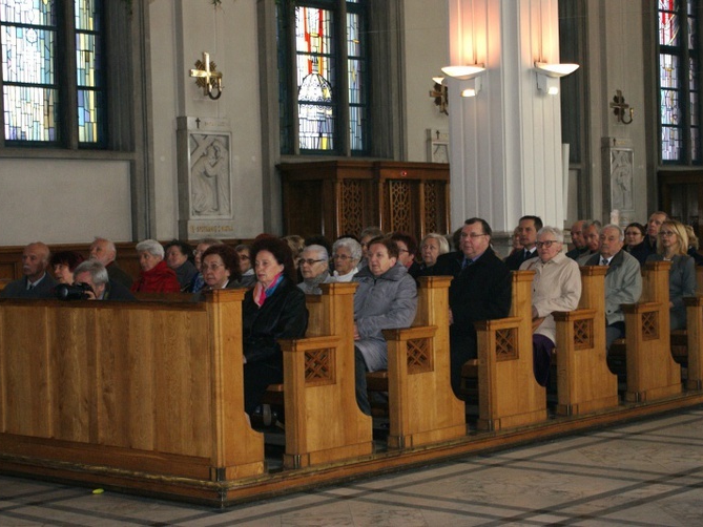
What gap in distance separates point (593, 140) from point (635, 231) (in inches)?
306

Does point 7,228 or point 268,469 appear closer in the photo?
point 268,469

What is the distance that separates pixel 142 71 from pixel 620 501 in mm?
9052

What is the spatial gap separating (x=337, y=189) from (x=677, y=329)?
229 inches

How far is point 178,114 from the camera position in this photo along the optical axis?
1362 centimetres

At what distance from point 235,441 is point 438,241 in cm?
376

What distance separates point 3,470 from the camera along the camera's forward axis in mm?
6526

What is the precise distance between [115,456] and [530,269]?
320 cm

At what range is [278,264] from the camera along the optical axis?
6.48m

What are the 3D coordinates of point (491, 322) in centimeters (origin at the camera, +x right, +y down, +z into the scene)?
(79, 33, 690)

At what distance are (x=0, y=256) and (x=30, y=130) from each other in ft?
4.79

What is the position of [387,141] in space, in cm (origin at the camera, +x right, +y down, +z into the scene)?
(45, -155, 1551)

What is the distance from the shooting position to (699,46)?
19.7m

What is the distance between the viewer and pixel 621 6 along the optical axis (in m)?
17.9

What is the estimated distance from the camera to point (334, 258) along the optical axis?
7.77 metres

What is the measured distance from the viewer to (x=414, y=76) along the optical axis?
1571cm

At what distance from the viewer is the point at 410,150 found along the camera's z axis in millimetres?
15564

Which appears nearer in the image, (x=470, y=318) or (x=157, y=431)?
(x=157, y=431)

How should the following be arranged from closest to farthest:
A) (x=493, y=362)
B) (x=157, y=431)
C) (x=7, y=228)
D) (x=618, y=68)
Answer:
1. (x=157, y=431)
2. (x=493, y=362)
3. (x=7, y=228)
4. (x=618, y=68)

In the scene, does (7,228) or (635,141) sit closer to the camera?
(7,228)

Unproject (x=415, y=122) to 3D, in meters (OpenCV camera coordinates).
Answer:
(0.82, -1.80, 15.67)

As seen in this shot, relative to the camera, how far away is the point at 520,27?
1023 centimetres

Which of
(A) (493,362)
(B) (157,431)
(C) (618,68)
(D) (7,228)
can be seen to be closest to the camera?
(B) (157,431)
